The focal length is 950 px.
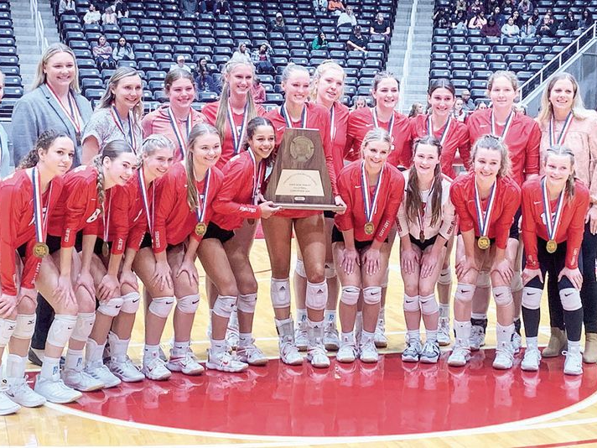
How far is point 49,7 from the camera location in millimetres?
18033

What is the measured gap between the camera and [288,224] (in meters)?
4.79

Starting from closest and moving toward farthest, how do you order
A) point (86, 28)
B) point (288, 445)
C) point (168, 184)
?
point (288, 445)
point (168, 184)
point (86, 28)

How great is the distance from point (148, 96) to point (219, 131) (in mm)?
11093

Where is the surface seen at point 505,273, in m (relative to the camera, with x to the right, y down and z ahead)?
(1.02, 0.24, 4.64)

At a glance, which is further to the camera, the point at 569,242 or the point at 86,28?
the point at 86,28

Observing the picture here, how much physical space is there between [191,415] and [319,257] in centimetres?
119

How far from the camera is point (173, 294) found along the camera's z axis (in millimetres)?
4515

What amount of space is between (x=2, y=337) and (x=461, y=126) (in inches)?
99.3

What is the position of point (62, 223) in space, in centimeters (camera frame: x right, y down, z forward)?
(-100, 0, 410)

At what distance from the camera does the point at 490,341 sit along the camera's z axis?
5.34m

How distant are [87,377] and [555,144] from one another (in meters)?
2.52

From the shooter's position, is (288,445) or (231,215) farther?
(231,215)

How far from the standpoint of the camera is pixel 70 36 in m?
16.7

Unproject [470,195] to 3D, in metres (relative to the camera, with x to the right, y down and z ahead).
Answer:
(0.84, -0.14, 4.58)

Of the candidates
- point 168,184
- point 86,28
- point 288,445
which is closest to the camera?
point 288,445

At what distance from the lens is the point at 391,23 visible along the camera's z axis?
1960cm

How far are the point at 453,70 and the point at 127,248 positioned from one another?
45.2ft

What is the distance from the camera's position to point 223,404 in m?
4.10

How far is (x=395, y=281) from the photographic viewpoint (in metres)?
7.38

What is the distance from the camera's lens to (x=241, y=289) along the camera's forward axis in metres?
4.71

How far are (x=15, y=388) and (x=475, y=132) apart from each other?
2568 mm

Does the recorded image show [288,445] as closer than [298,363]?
Yes
